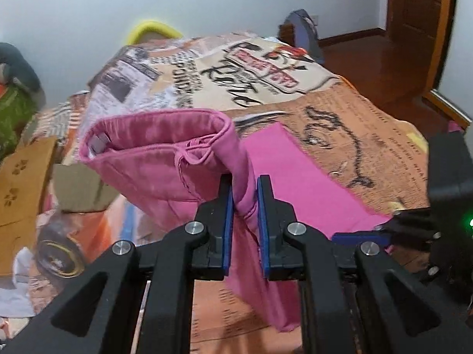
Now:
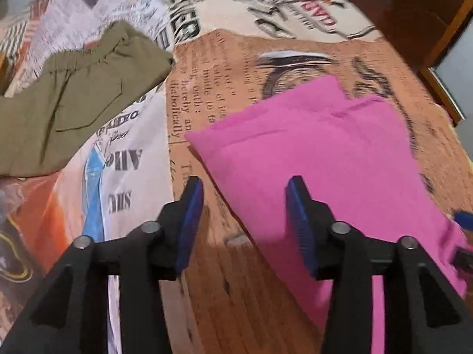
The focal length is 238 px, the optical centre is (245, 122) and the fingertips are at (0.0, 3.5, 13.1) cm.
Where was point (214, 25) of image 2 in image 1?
[203, 107]
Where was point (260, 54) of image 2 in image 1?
[232, 120]
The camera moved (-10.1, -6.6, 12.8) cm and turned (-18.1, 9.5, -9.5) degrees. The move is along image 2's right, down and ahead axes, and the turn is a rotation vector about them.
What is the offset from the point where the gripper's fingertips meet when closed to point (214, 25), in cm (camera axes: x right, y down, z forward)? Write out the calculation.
Match in image 1: (203, 107)
Lens distortion: small
With the camera's turn undone = (203, 107) rotated by (18.1, -9.5, 9.5) degrees = (166, 13)
Parallax in x = 166 - 214 = -48 px
Pixels from centre = 166 - 245 = -79 px
Depth = (focal length * move right - pixels from centre * move ahead) / parallax = (238 * (-10.1) - (-79) * 12.8) / (-48) = (-2403.8 - (-1011.2)) / (-48) = -1392.6 / (-48) = 29.0 cm
Right of the camera: about -4.1 cm
Down from the camera: about -12.6 cm
Offset = (right, down, depth) - fingertips = (-4.1, -12.6, 29.0) - (0.0, 3.5, 13.1) = (-4.1, -16.1, 15.9) cm
Would closing now pinch that exact spot? no
